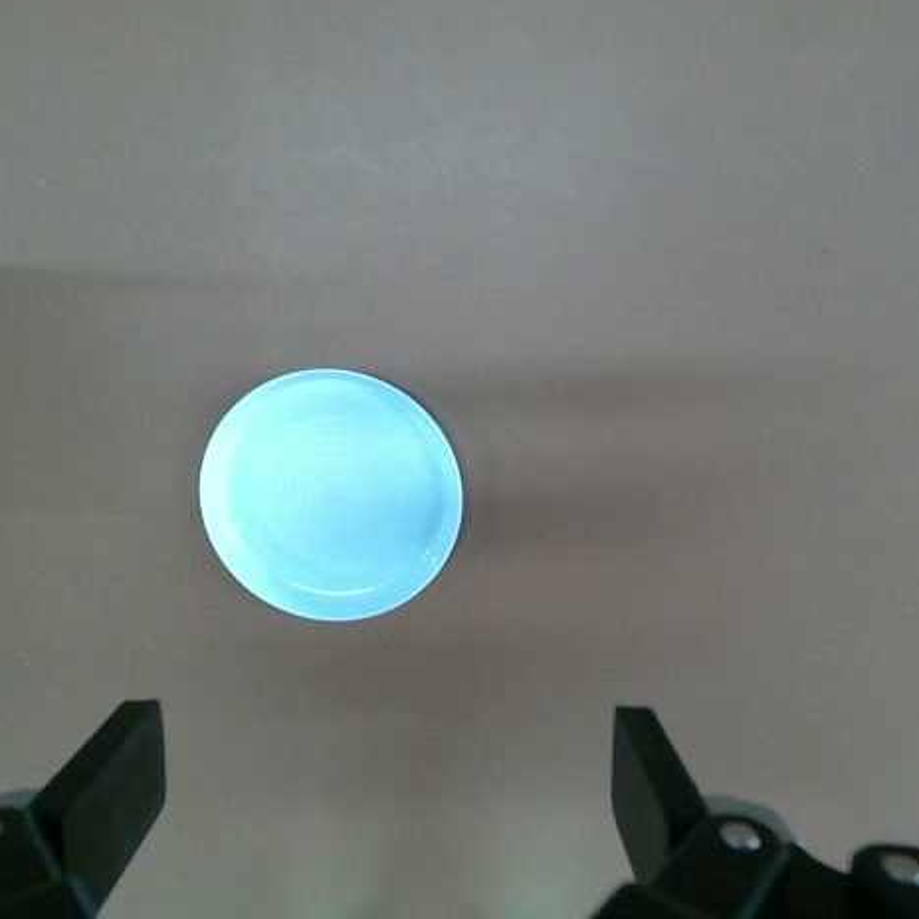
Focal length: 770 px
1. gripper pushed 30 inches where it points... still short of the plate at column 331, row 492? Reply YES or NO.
NO
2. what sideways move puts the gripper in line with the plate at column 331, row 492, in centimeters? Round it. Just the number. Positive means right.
-7
